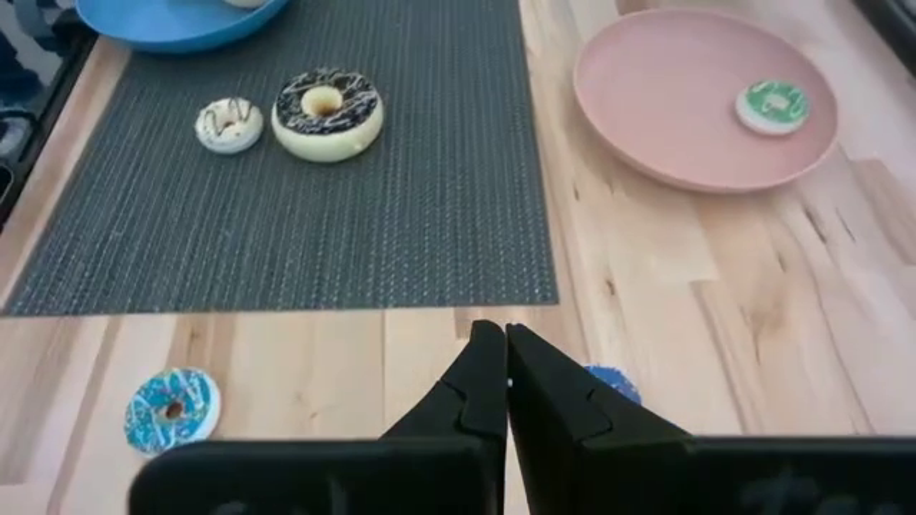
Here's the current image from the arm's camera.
Operator: Can you tell how far the blue-iced donut near (173, 408) is from the camera? Answer in metres.
Robot: 0.249 metres
Operator: Can you tell how far the chocolate-iced donut near (329, 112) is from the camera? Answer in metres.
Robot: 0.348 metres
Operator: Can you tell how far the plate near (669, 63) is from the camera? Answer in metres.
Robot: 0.394 metres
Operator: What's the grasp width for the chocolate-iced donut near (329, 112)? Answer in metres.
Robot: 0.080 metres
